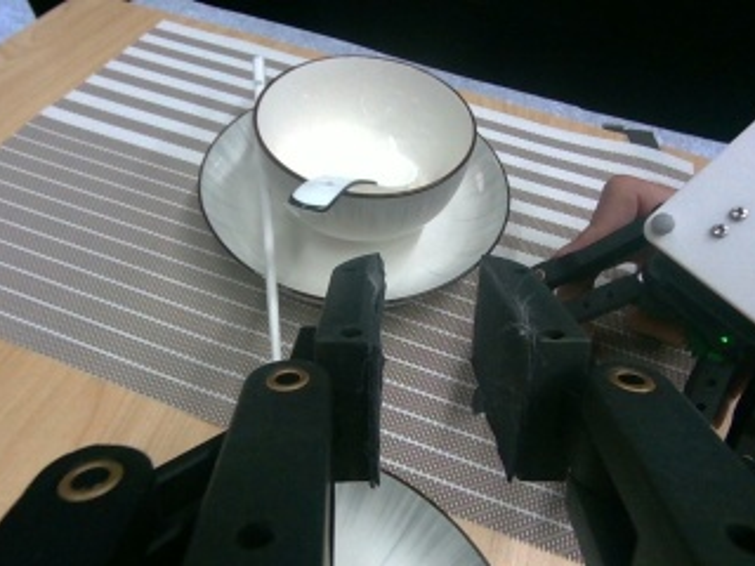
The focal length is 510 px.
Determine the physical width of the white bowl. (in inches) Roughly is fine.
4 inches.
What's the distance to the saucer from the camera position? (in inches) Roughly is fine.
11 inches.
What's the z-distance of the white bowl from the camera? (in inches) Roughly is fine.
12 inches.
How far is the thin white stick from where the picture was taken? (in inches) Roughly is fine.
10 inches.
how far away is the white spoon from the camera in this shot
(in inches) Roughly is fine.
8 inches.
